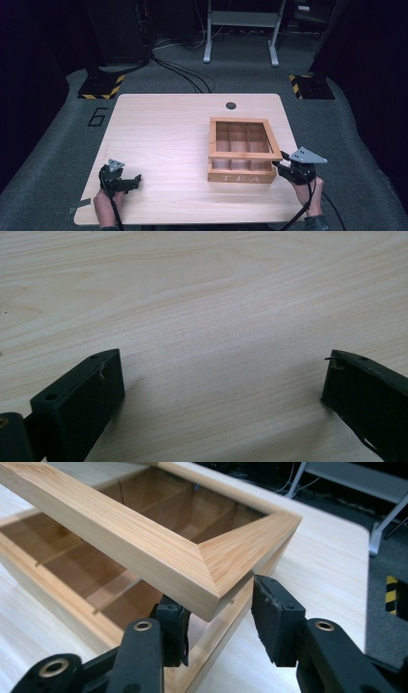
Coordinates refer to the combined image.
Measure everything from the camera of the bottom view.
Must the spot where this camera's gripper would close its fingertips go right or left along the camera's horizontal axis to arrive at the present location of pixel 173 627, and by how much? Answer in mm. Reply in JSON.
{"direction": "left", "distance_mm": 20}

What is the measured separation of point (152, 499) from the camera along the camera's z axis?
32.9cm

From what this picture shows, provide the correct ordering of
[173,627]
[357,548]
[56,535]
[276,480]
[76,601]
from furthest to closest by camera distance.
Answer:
[276,480]
[357,548]
[56,535]
[76,601]
[173,627]

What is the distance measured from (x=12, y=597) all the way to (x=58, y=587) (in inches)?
4.80

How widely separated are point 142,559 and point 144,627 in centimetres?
3.1

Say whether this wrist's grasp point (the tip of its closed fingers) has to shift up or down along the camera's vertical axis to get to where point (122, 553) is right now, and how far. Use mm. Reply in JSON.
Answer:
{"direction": "up", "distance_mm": 17}

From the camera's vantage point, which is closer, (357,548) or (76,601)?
(76,601)

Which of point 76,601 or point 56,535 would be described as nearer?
point 76,601

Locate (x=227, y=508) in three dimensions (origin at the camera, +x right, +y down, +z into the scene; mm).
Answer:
(32, -93, 283)

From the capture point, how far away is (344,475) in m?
1.597

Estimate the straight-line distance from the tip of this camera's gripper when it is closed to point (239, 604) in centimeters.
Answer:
6.9

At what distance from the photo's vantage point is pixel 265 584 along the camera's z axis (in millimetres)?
89

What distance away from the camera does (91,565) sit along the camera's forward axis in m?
0.209

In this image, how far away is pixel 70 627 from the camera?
0.194 metres

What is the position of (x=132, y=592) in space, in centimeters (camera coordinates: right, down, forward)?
(-5.9, 1.2, 17.2)

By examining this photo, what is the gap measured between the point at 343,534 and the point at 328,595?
18.0 cm

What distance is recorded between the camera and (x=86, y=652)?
7.64 inches

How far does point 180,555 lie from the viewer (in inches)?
3.51

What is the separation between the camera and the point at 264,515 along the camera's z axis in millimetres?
257

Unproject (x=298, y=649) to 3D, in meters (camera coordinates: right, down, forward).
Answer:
(0.033, 0.025, 0.072)

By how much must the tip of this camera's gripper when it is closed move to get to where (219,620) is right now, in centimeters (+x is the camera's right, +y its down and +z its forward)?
(0.4, 2.7, 4.9)

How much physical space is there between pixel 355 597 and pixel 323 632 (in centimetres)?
28.4

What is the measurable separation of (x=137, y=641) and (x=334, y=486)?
241.0cm

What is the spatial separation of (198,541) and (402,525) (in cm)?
240.8

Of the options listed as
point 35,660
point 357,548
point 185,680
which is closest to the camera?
point 185,680

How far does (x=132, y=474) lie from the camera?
0.277 m

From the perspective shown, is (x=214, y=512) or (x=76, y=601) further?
(x=214, y=512)
